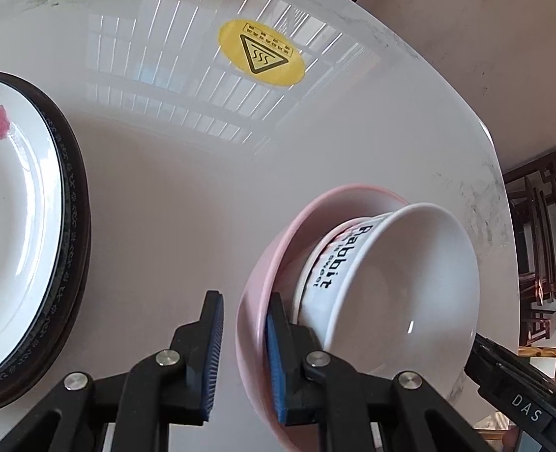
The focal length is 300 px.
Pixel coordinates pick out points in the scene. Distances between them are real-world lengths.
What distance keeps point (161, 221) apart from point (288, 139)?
0.129 meters

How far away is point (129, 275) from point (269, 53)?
0.249m

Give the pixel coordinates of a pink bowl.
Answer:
(261,272)

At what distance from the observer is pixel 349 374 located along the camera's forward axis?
74 millimetres

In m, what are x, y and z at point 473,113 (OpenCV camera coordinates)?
(0.537, -0.292, 0.647)

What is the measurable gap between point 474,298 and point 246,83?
24.0cm

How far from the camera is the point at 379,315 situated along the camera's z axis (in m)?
0.165

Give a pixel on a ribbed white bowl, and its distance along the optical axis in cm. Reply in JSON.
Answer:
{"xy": [395, 297], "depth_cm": 16.5}

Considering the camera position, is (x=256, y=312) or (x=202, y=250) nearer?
(x=256, y=312)

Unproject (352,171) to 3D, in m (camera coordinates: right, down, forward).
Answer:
(0.072, -0.051, 0.279)

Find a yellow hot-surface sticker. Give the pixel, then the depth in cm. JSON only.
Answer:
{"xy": [261, 52], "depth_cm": 26.7}

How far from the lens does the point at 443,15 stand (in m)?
0.876

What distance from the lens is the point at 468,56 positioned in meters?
1.031

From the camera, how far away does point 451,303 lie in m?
0.153

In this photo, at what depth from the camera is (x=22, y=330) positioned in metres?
0.087

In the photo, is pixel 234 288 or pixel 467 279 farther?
pixel 234 288

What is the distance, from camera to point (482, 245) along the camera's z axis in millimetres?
421

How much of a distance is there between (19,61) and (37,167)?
127 mm

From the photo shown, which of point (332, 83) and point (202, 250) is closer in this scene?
point (202, 250)

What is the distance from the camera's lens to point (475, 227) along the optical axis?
421 millimetres
